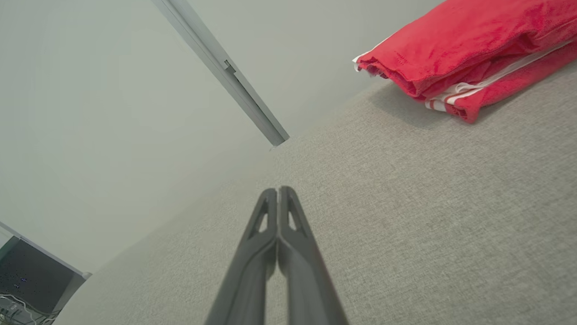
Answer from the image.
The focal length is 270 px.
The depth of the spot at (503, 216) is 17 cm.
The depth of the garment at (489, 31) is 22 cm.
The depth of the spot at (21, 79) is 66 cm.
The depth of the spot at (308, 1) is 61 cm.
The depth of the spot at (542, 120) is 20 cm.
